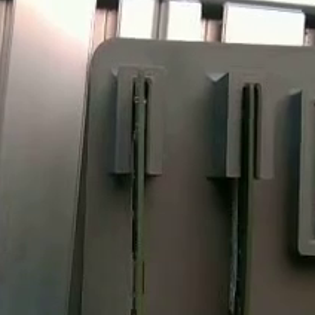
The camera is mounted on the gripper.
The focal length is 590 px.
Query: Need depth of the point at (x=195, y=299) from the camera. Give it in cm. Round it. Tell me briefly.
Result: The point at (x=195, y=299) is at a depth of 21 cm.
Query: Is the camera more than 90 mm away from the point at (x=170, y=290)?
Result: yep
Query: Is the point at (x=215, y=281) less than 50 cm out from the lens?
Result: yep
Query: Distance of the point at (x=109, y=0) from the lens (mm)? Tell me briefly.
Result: The point at (x=109, y=0) lies at roughly 223 mm from the camera.
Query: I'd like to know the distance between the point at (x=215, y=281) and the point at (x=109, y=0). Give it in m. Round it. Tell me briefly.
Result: Going straight from the point at (x=215, y=281) to the point at (x=109, y=0) covers 0.11 m.
